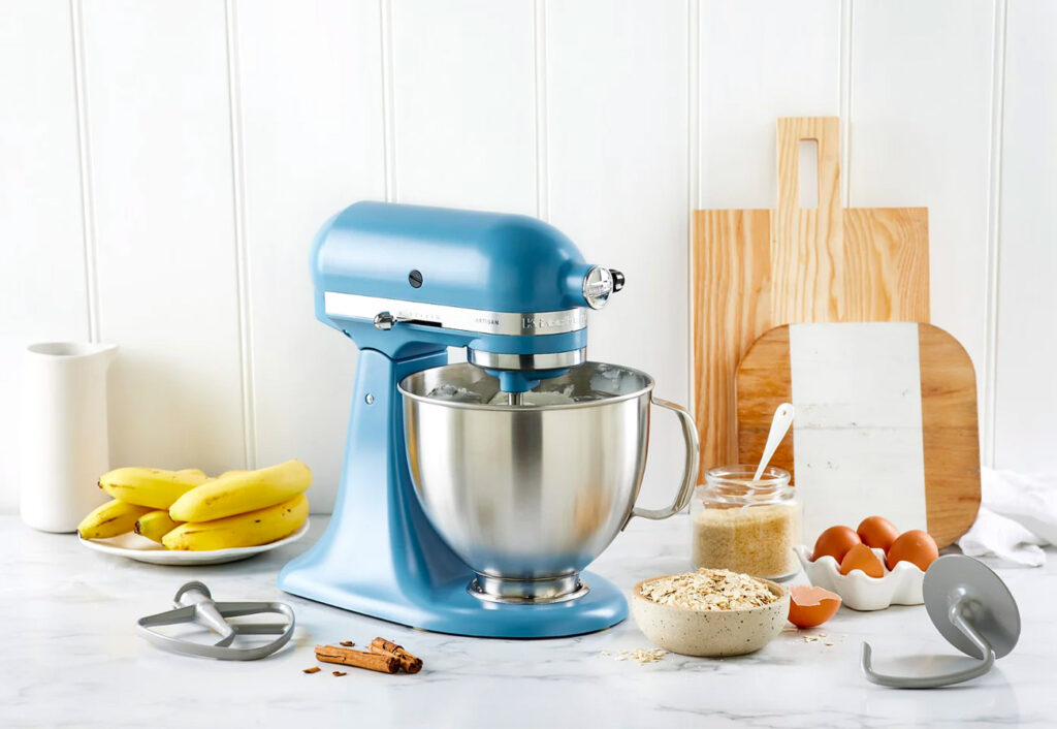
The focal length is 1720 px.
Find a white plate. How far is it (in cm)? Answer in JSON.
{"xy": [185, 558], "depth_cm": 157.0}
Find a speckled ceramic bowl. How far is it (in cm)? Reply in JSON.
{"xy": [709, 625], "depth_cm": 135.6}
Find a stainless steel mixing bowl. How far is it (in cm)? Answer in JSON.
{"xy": [533, 470], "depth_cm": 137.2}
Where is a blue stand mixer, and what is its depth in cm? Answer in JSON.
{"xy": [475, 428], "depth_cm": 137.8}
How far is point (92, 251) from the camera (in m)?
1.74
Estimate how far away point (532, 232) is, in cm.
137.3
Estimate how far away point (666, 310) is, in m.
1.74
